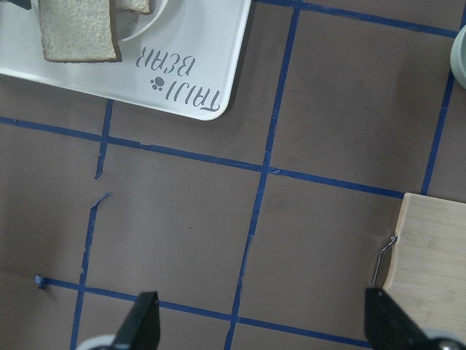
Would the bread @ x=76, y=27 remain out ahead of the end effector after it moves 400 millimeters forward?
No
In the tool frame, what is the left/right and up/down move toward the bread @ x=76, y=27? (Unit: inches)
Left: 8.8 inches, up: 9.0 inches
